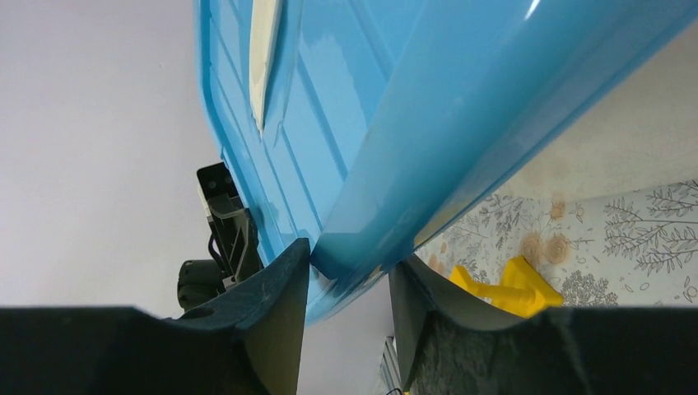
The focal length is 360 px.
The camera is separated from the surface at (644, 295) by 24.6cm.
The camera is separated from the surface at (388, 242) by 10.1cm.
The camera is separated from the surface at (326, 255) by 13.2cm.
